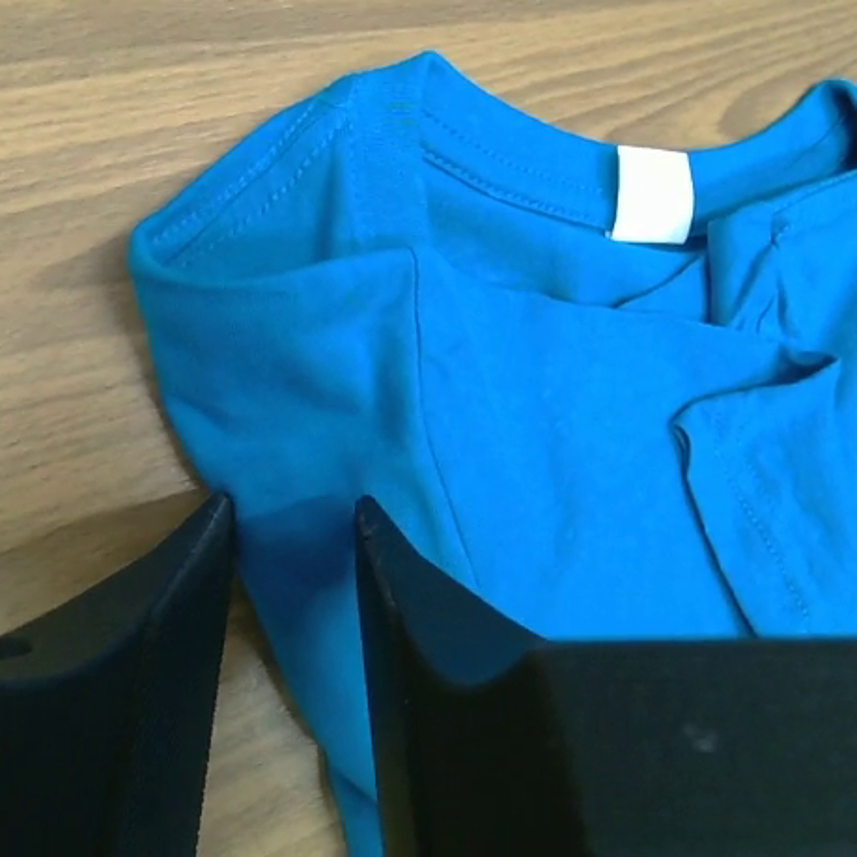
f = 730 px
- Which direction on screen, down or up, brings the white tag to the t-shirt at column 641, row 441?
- Down.
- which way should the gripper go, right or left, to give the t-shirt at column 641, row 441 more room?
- Left.
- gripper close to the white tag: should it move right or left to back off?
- Left.
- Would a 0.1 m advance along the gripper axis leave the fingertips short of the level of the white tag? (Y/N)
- N.
